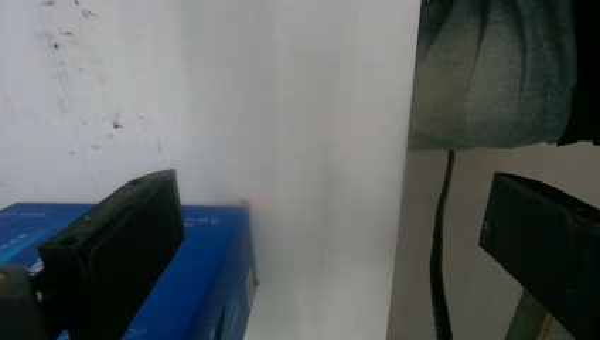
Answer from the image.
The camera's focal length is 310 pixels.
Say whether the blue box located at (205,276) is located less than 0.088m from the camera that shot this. Nope.
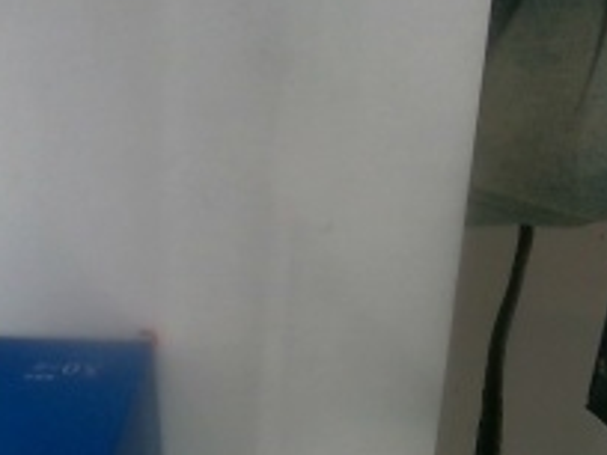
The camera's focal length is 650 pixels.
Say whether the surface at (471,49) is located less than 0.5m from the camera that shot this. Yep.
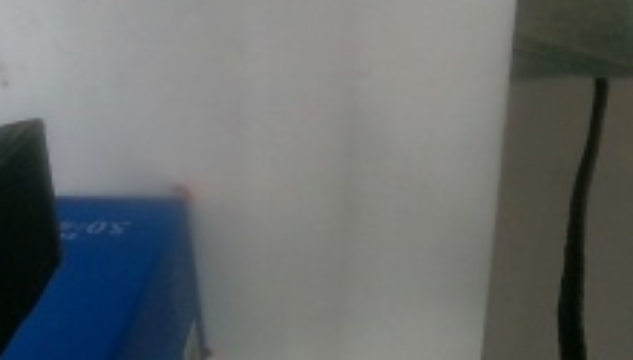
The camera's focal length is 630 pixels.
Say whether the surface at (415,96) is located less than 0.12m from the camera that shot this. Nope.
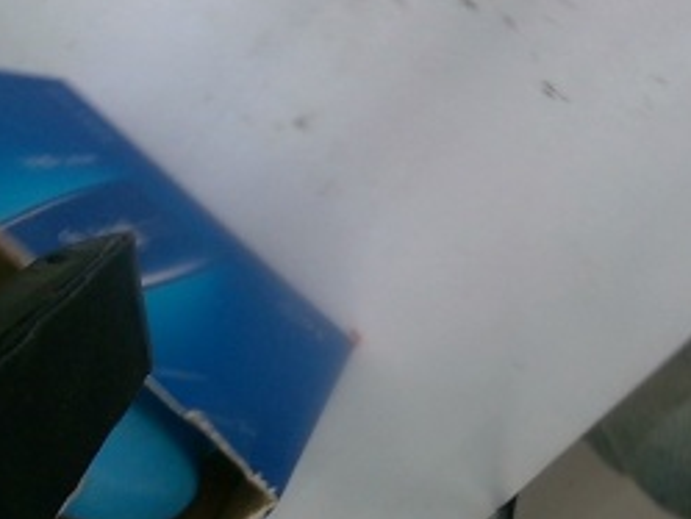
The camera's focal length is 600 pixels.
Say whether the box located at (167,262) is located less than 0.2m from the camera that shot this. Nope.
